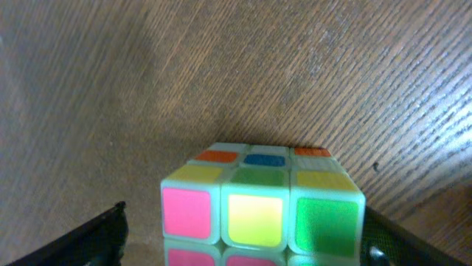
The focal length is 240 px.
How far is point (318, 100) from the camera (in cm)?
11.0
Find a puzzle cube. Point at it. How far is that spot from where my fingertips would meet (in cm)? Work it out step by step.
Where the fingertips would meet: pixel (233, 220), depth: about 9.5 cm
Puzzle cube: pixel (190, 188), depth: about 6.9 cm
Ahead = object depth - fingertip depth = 6.9 - 9.5 = -2.6 cm
Right of the fingertips: about -1.2 cm
Down from the fingertips: about -1.9 cm
Distance = sqrt(ahead^2 + right^2 + down^2) = sqrt((-2.6)^2 + (-1.2)^2 + (-1.9)^2) = 3.4 cm
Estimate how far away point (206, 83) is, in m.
0.120
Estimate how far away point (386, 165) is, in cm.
10.9
